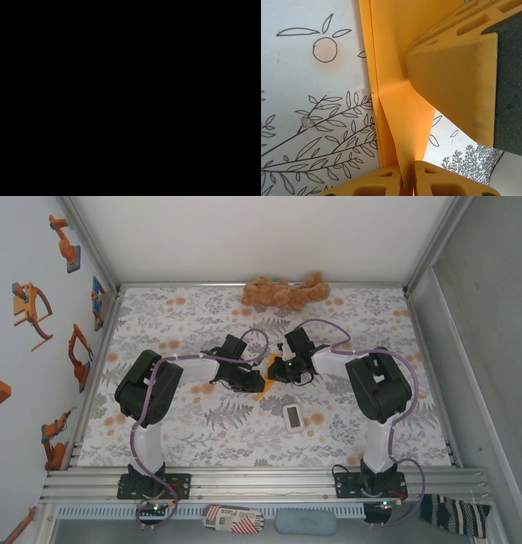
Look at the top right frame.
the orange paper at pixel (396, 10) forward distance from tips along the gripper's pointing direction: 1.6 centimeters
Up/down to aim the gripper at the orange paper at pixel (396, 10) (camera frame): up
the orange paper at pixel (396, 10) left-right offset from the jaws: left 0.5 centimeters
